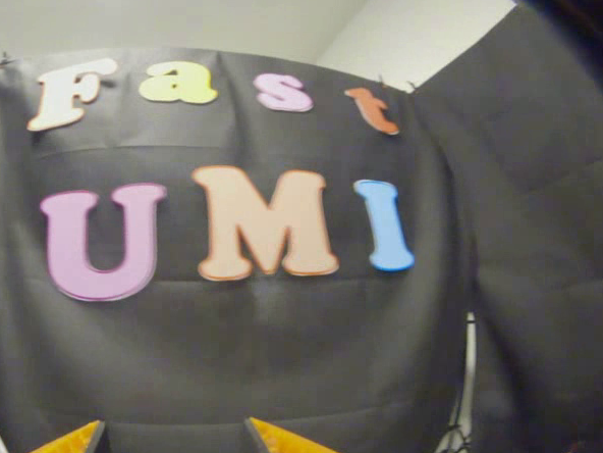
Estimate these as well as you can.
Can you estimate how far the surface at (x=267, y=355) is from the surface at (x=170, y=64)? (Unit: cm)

Close to 117.4 cm.

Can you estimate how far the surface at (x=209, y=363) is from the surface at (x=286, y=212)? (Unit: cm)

Close to 45.9 cm.

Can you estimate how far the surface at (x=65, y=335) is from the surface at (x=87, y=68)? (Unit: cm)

Close to 109.8 cm.

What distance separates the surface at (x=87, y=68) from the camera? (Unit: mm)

Roughly 916 mm.

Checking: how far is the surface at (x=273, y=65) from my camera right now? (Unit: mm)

1229 mm from the camera.

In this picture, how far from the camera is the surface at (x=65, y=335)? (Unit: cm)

Looks like 50.9 cm.

